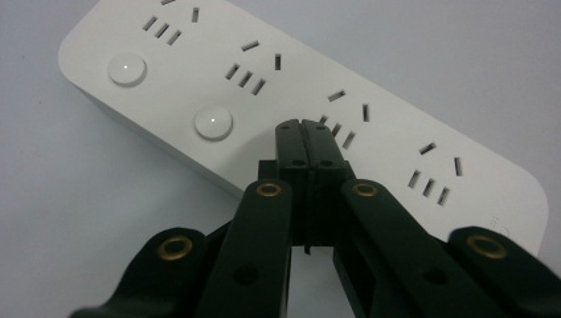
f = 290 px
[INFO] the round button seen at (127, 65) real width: 14 mm
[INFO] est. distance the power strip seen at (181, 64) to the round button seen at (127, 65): 21 mm
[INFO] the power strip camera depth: 117 mm
